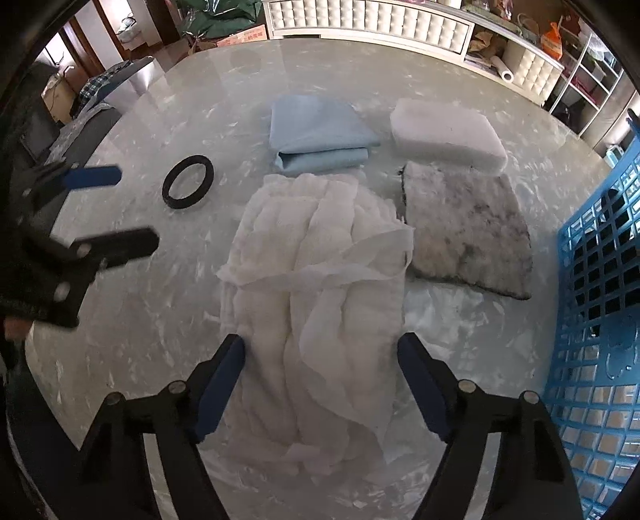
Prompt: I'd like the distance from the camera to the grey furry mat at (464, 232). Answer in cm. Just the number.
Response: 10.3

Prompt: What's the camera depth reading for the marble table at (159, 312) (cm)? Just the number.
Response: 10.8

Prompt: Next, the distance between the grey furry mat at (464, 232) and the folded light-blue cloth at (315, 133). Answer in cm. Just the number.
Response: 10.1

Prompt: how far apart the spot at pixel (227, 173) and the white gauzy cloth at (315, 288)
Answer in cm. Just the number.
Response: 9.5

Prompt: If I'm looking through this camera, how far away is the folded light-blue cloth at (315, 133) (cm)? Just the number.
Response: 13.1

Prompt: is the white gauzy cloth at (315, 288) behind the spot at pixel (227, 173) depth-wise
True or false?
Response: False.

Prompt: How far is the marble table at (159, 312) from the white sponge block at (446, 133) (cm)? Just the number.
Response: 19.1

